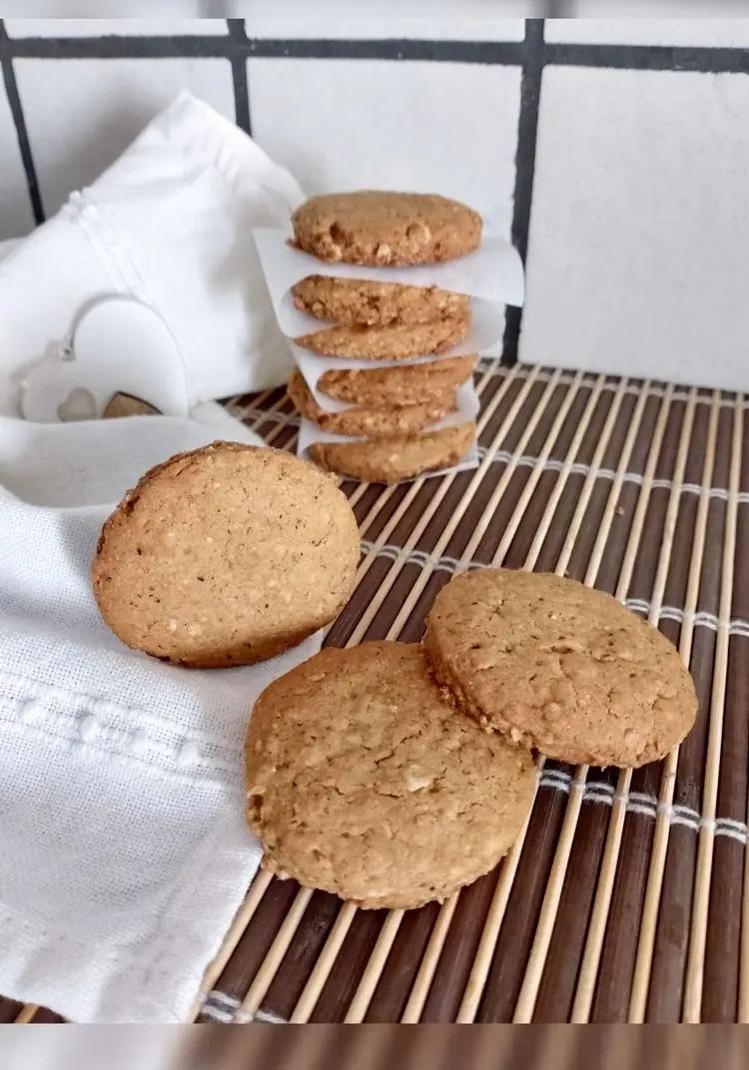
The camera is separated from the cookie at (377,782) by 30 cm.
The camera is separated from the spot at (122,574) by 32 cm.
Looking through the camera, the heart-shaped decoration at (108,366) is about 42 cm away.
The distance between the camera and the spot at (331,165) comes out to 48 cm.
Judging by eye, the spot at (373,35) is 45 cm from the camera.
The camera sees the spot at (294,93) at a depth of 47 cm.
